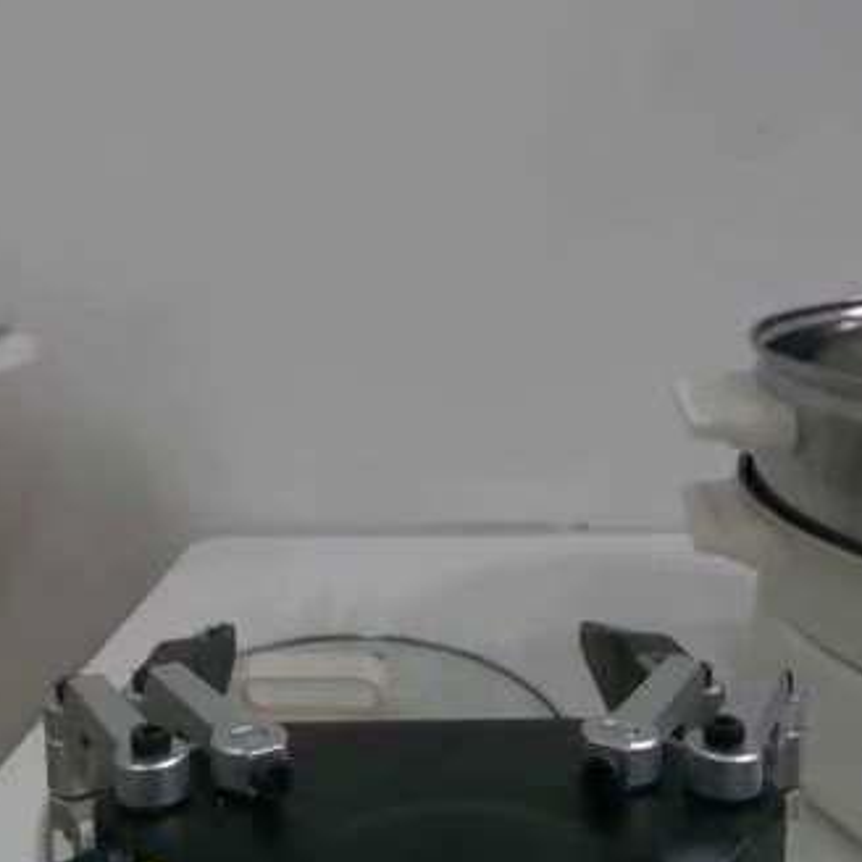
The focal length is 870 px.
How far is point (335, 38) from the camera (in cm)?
67.7
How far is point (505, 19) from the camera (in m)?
0.65
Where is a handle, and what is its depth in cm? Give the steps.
Location: (734, 413)
Edges: (681, 412), (794, 412)
Apparent size = 794 - 681 = 113 px
Real size ≈ 4.8 cm
Distance from the camera = focal length · real size / apparent size = 870 · 4.8 / 113 = 37.0 cm
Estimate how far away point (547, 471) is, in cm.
75.4
